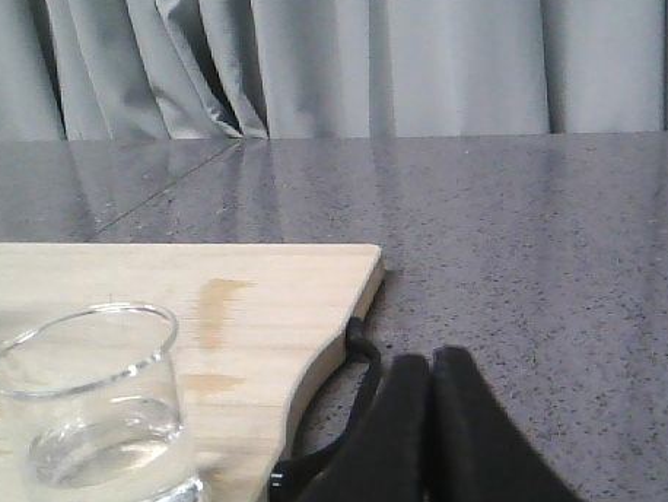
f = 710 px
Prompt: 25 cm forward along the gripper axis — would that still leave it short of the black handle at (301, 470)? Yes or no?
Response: no

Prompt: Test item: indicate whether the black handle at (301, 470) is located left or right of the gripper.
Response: left

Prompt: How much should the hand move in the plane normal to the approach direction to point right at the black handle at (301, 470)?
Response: 4.6 cm left and 9.8 cm down

